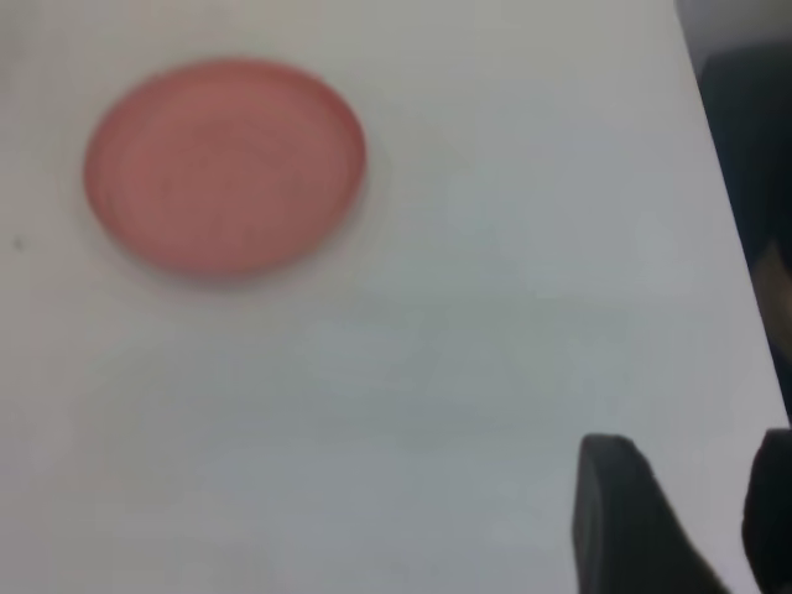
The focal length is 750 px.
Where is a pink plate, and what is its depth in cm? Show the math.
Position in the image: (224, 168)
Opposite edges: (83, 168), (365, 168)
Size in the image = 365 - 83 = 282 px
Physical size ≈ 21.0 cm
Depth = focal length × physical size / size in the image = 750 × 21.0 / 282 = 55.9 cm
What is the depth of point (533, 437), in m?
0.470
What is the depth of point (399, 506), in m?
0.445
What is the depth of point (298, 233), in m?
0.543
